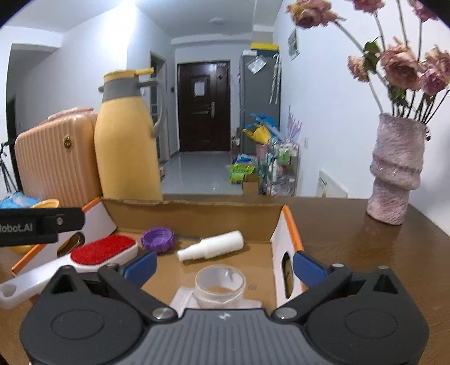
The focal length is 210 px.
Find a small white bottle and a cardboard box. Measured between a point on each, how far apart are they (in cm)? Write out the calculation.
Small white bottle: pixel (214, 246), depth: about 28.8 cm
Cardboard box: pixel (197, 216), depth: about 32.6 cm
Gap across the image: about 4.8 cm
Depth gap = 32.6 - 28.8 = 3.8 cm
Distance = sqrt(gap across the image^2 + depth gap^2) = sqrt(4.8^2 + 3.8^2) = 6.1 cm
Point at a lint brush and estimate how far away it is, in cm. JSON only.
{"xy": [103, 248], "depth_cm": 23.1}
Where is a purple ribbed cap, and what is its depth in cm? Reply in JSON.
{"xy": [157, 239], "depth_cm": 31.2}
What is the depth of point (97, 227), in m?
0.312
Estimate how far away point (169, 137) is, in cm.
393.7
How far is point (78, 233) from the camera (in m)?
0.269
